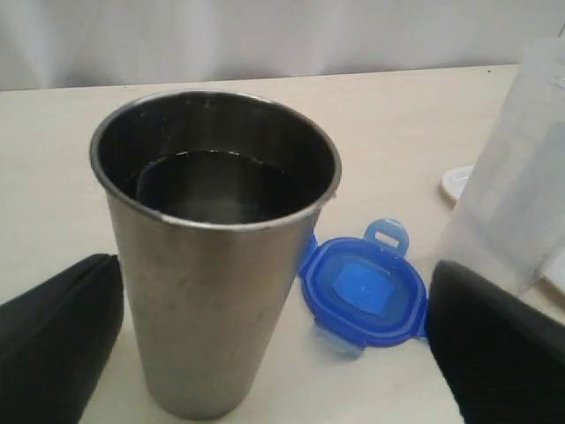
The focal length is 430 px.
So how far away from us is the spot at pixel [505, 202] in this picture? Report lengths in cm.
27.1 cm

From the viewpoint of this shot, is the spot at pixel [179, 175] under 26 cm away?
yep

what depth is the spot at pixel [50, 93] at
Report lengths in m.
0.456 m

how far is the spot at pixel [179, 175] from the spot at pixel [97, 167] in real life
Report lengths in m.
0.064 m

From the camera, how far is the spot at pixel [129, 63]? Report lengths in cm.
48.9 cm

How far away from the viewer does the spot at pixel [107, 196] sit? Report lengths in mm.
137 mm

